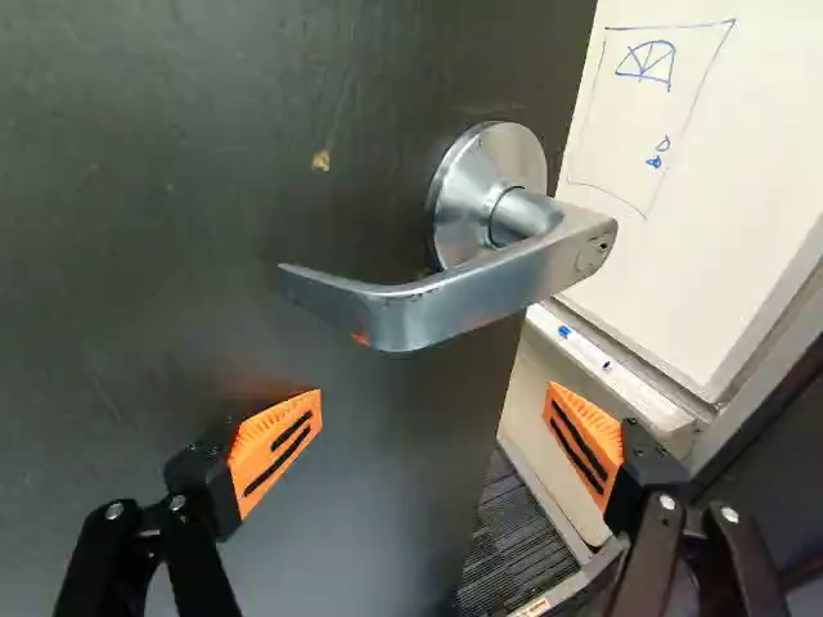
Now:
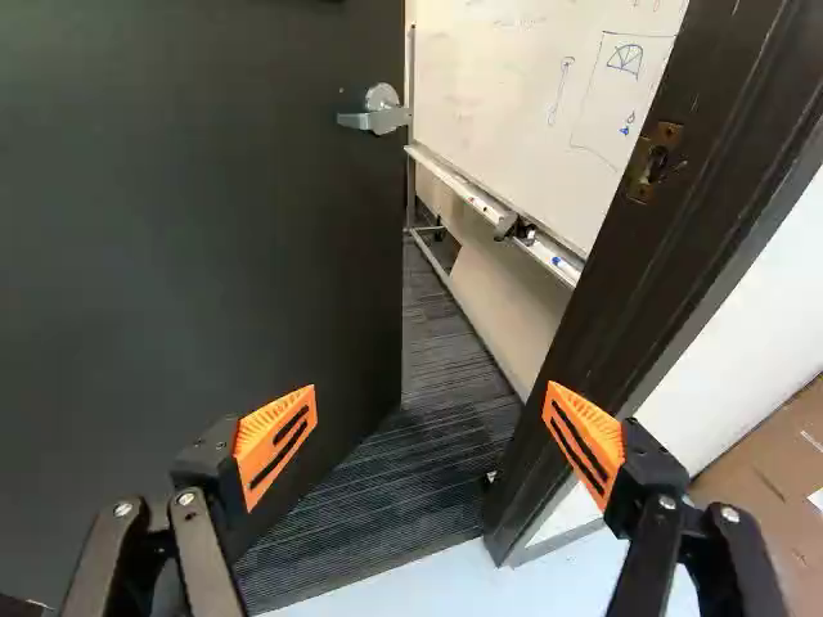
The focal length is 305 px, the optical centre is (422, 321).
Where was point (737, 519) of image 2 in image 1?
on the gripper
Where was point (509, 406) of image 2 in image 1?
[516, 492]
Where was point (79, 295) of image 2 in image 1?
out of view
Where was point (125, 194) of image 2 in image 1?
out of view
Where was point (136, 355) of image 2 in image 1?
out of view
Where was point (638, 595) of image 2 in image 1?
on the gripper
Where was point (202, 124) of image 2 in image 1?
out of view
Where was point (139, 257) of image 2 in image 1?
out of view
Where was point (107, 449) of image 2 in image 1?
out of view
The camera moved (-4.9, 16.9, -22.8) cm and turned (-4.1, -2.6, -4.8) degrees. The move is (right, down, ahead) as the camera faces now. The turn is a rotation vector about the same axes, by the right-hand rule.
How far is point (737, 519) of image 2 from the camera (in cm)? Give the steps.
In image 1: it moves with the camera, so can't triangulate
Estimated depth ≈ 9.3 cm
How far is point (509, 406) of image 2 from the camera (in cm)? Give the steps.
In image 1: (516, 492)
Lens distortion: small
Without the rotation = (516, 492) rotated by (4.1, 2.6, 4.8) degrees = (514, 474)
Parallax in y = 474 - 406 = 68 px
Pixels from centre = 474 - 321 = 153 px
Depth = (focal length * move down - pixels from centre * move ahead) / parallax = (305 * 16.9 - 153 * (-22.8)) / 68 = (5154.5 - (-3488.4)) / 68 = 8642.9 / 68 = 127.1 cm
